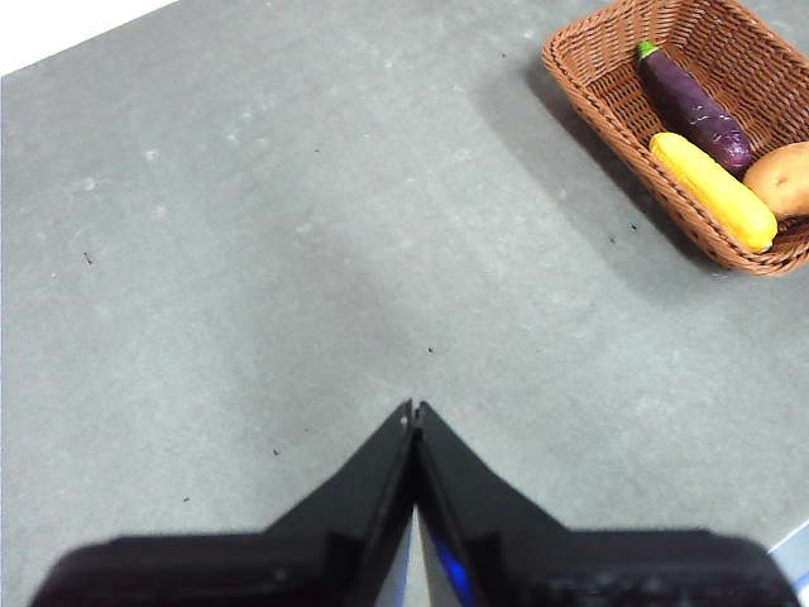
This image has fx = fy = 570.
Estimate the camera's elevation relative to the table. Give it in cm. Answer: 45.1
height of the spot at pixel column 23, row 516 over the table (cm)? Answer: 0.0
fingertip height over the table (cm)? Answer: 32.0
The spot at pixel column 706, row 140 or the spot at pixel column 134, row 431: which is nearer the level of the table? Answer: spot at pixel column 134, row 431
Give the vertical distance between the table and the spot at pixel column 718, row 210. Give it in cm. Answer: 5.7
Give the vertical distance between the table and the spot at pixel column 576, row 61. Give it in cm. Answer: 4.1
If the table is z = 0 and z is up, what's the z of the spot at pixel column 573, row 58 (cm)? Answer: 4.5
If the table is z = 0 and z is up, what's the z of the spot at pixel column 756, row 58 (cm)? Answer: 5.3
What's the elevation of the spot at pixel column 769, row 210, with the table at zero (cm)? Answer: 5.7
